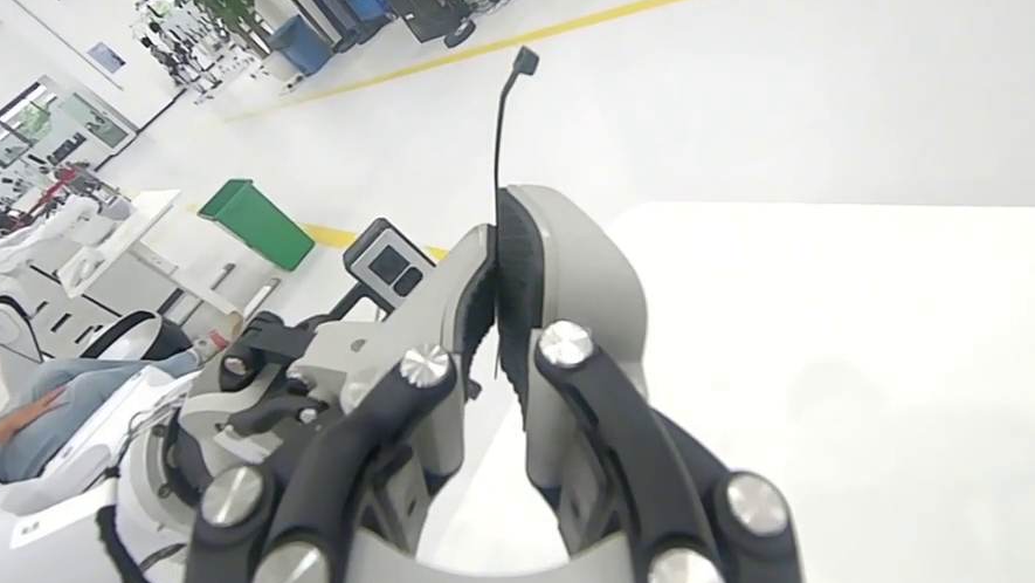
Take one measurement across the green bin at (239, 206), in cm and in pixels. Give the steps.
Physical size ≈ 48.6 cm
Edges: (216, 192), (307, 252)
Size in the image = sqrt((307 - 216)^2 + (252 - 192)^2) = 109 px
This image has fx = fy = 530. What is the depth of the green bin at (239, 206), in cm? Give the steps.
Depth = focal length * physical size / size in the image = 530 * 48.6 / 109 = 236.3 cm
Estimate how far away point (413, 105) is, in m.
3.18
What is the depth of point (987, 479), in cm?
28.1
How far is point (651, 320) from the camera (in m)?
0.47
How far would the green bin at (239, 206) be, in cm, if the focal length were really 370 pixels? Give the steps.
Depth = focal length * physical size / size in the image = 370 * 48.6 / 109 = 165.0 cm
